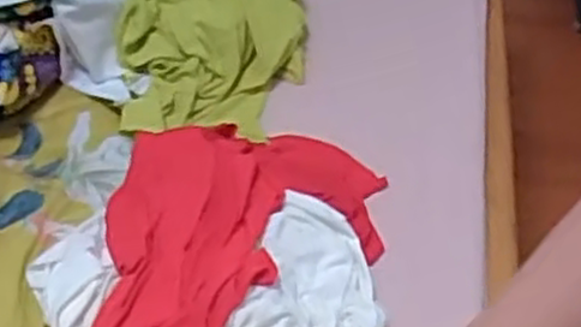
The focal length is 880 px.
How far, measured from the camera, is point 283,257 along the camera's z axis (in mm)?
932

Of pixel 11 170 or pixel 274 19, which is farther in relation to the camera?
pixel 274 19

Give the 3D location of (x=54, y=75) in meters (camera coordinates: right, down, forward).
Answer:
(-0.292, -0.109, 1.124)

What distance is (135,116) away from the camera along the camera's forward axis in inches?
43.77

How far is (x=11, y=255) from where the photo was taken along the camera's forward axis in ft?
3.114

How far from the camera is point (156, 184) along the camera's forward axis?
0.957 meters

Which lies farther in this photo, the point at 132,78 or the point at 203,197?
the point at 132,78

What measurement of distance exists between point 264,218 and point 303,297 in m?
0.099

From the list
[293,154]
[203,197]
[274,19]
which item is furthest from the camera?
[274,19]

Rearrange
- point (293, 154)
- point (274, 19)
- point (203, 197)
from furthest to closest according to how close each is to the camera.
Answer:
point (274, 19), point (293, 154), point (203, 197)

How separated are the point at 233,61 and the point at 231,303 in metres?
0.404

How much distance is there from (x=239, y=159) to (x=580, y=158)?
3.399 ft

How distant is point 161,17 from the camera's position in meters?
1.168

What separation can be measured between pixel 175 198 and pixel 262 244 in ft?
0.341

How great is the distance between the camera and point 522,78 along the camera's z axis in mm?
1867

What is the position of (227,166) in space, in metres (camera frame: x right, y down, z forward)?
(-0.070, 0.004, 1.002)

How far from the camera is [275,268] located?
0.893 metres

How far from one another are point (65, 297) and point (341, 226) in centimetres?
30.2

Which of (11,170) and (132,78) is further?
(132,78)

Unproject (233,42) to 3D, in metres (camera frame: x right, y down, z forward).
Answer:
(-0.072, -0.153, 1.145)

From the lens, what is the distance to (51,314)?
0.891 m

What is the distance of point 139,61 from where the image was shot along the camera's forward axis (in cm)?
114.7

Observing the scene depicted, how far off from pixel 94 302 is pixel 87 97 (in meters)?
0.316
